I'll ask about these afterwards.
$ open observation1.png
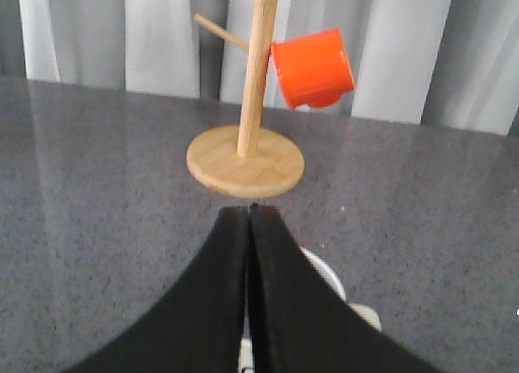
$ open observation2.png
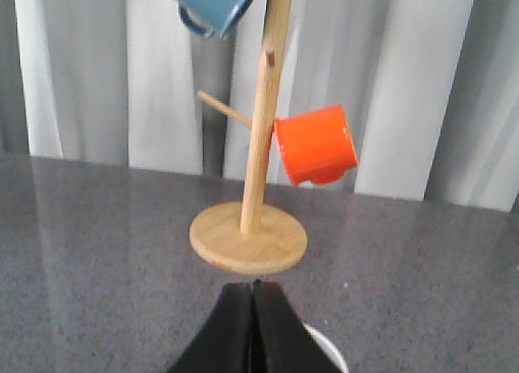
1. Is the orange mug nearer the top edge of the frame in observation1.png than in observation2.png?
yes
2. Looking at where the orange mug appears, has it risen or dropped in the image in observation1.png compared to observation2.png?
risen
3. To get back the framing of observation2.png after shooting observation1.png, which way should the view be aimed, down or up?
up
